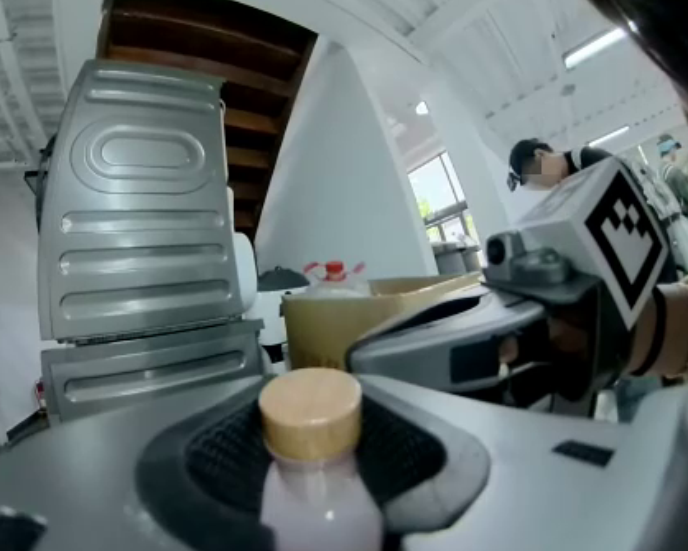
- The tan cap located at (311,413) or the grey ribbed metal cabinet located at (140,227), farther from camera?
a) the tan cap
b) the grey ribbed metal cabinet
- b) the grey ribbed metal cabinet
- What's the range from the camera to the spot at (395,87)?
a) 1.630 meters
b) 0.417 meters
c) 0.824 meters
- a) 1.630 meters
- Please report the distance between the lens and the spot at (443,114).
a) 3.497 meters
b) 7.519 meters
c) 1.627 meters
- c) 1.627 meters
- I need to know which of the spot at (285,277) and the spot at (163,219) is farther from the camera.
a) the spot at (285,277)
b) the spot at (163,219)
- a) the spot at (285,277)
